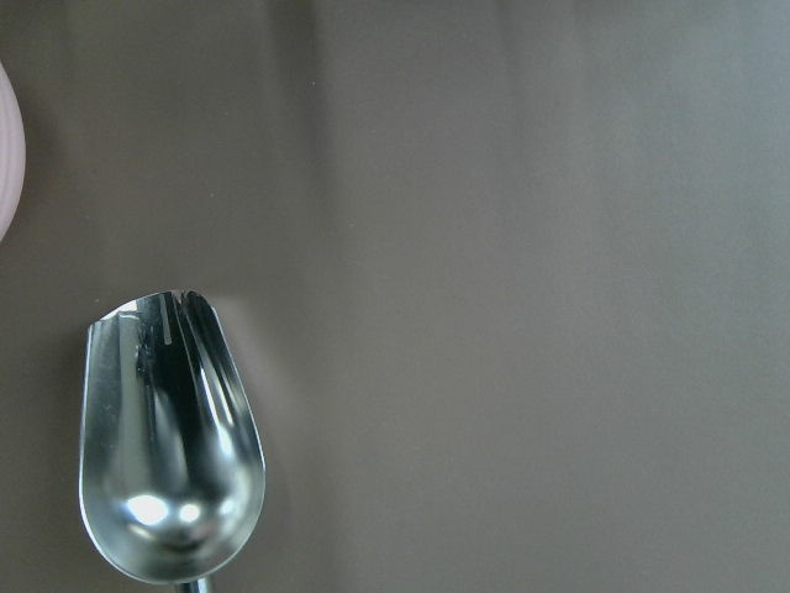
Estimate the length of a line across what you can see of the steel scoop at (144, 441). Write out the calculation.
Real size ≈ 9.5 cm
Edges: (79, 441), (259, 441)
Size in pixels = 259 − 79 = 180 px
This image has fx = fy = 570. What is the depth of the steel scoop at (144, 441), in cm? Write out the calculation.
Depth = focal length × real size ÷ size in pixels = 570 × 9.5 ÷ 180 = 30.1 cm
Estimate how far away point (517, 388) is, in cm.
32.0
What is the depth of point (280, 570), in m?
0.329
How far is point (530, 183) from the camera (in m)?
0.312
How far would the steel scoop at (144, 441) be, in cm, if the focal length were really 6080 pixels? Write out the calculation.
Depth = focal length × real size ÷ size in pixels = 6080 × 9.5 ÷ 180 = 320.9 cm
